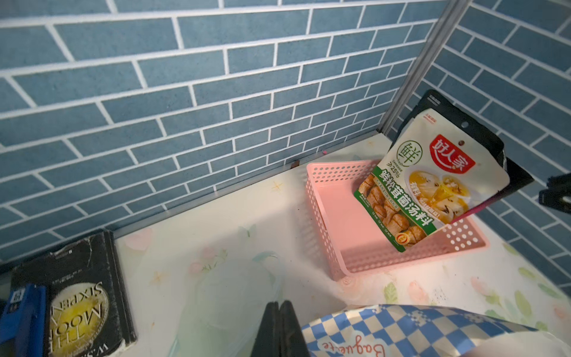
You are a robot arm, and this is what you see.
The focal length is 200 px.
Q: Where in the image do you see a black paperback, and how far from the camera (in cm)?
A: (80,293), 34.9 cm
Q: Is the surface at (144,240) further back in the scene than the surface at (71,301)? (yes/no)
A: Yes.
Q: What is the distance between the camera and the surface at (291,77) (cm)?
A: 39.2 cm.
